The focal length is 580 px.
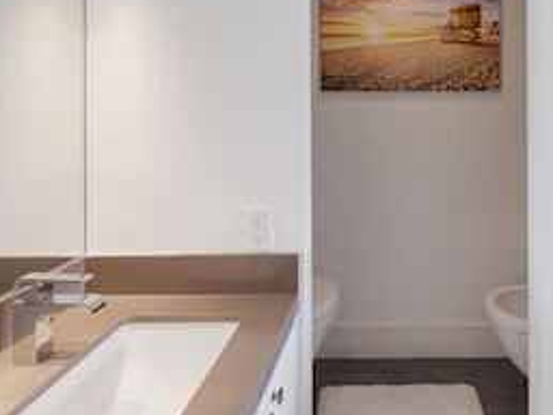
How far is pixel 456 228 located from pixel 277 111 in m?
1.79

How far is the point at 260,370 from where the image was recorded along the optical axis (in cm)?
136

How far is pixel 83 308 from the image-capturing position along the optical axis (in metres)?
1.66

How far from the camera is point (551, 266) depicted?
1.66m

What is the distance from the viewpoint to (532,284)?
5.73 feet

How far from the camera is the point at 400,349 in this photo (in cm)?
331

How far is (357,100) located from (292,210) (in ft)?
5.07

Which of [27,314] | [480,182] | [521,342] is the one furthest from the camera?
[480,182]

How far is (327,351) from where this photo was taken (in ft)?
11.2

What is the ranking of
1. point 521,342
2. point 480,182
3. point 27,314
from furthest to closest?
point 480,182 > point 521,342 > point 27,314

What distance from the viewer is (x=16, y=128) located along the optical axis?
163cm

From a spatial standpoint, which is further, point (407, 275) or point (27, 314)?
point (407, 275)

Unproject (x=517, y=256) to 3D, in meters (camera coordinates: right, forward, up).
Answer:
(1.36, 3.13, -0.28)

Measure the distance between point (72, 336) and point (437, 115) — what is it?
212 centimetres

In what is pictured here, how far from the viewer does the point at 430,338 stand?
10.7ft

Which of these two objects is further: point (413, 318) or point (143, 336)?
point (413, 318)

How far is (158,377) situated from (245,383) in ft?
1.48

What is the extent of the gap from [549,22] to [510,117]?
1.52 meters

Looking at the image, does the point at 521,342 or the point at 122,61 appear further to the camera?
the point at 521,342

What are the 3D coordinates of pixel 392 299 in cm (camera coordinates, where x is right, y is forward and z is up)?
(67, 330, -51)

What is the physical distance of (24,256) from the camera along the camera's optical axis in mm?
1654

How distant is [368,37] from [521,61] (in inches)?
33.9

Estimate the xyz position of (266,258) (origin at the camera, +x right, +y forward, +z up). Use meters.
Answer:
(-0.01, 1.80, -0.14)
